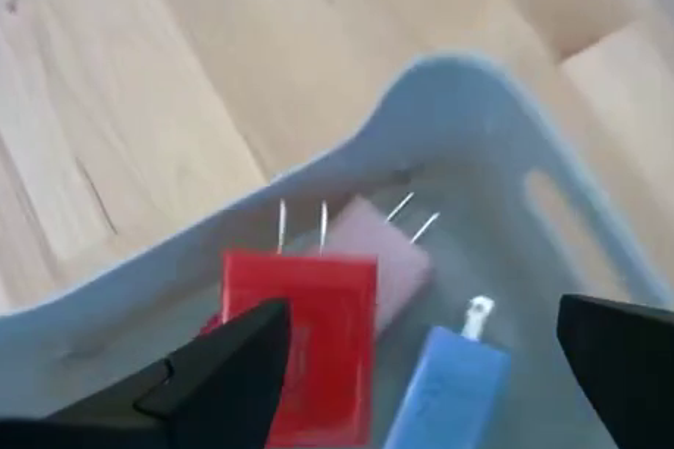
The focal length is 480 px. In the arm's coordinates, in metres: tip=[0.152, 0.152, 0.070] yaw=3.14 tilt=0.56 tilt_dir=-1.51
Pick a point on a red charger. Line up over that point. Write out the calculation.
Red charger: at (326, 285)
Going straight down, the gripper lands at: (420, 325)
Error right in the picture ≈ -0.028 m
Error up in the picture ≈ 0.009 m
Picture right, in the arm's axes = (cos(yaw), sin(yaw)) = (cos(3.14), sin(3.14)) = (-1.000, 0.002)
Picture up, in the arm's axes = (-sin(yaw), cos(yaw)) = (-0.002, -1.000)
Move = error right · picture right + error up · picture up = -0.028 · (-1.000, 0.002) + 0.009 · (-0.002, -1.000) = (0.028, -0.009) m
Target = tip + move = (0.152, 0.152) + (0.028, -0.009) = (0.180, 0.143) m
Length of the move = √(0.028² + (-0.009)²) = 0.029 m
Already lined up (within 0.02 m)? 0.029 ≥ 0.02, so no
